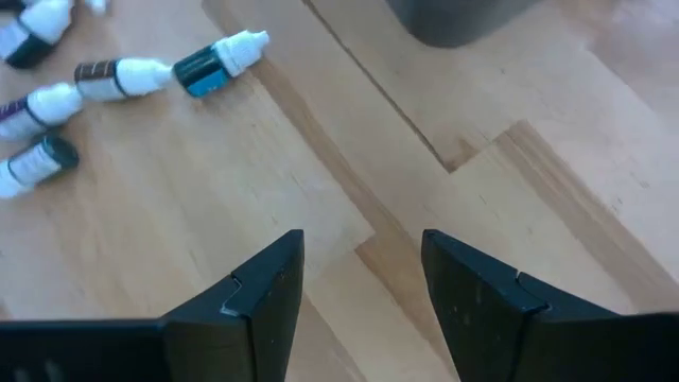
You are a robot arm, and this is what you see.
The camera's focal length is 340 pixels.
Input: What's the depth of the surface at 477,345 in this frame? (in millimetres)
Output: Approximately 75 millimetres.
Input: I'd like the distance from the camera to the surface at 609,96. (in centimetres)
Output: Approximately 15.6 centimetres.
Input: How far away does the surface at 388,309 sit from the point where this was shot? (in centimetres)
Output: Approximately 15.7 centimetres.
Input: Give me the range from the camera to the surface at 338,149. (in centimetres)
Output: Approximately 16.8 centimetres.
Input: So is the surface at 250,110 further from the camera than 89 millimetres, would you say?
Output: Yes.
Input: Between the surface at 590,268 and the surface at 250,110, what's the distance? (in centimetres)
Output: Approximately 17.3 centimetres.
